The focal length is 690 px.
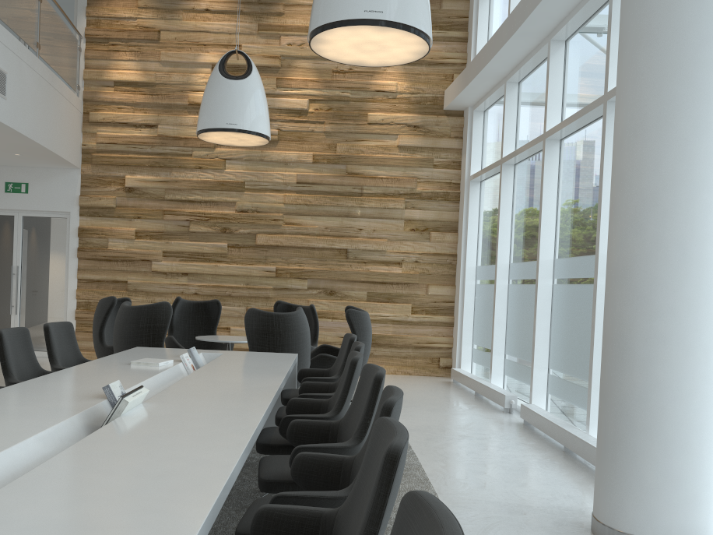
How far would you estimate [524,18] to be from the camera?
753cm

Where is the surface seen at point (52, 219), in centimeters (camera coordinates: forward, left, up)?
(1135, 499, 78)

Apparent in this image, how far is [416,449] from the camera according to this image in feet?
19.5

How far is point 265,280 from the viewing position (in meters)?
11.2

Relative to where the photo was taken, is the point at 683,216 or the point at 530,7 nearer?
the point at 683,216

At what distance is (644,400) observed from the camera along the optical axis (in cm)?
373

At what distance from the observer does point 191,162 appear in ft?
36.7

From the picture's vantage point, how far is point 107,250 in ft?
36.6

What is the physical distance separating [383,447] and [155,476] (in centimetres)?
77

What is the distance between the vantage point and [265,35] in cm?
1128

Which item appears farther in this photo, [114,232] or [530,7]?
[114,232]

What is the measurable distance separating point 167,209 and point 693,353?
29.7 ft

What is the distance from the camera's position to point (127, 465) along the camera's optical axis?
92.1 inches

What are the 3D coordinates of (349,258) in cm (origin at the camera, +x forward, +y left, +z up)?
(1115, 11, 14)

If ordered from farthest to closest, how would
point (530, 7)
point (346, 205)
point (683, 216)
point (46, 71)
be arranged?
point (346, 205)
point (46, 71)
point (530, 7)
point (683, 216)

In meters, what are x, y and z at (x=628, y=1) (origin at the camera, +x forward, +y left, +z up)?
(4.01, -1.54, 1.50)

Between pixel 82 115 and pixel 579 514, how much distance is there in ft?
32.6

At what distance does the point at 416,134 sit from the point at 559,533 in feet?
26.6

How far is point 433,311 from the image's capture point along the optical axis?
1114cm

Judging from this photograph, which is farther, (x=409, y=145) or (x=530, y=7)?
(x=409, y=145)

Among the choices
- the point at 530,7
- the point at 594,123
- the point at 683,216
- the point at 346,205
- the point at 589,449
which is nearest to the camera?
the point at 683,216

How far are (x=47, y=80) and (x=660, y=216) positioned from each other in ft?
27.9

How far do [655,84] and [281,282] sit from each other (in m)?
7.98
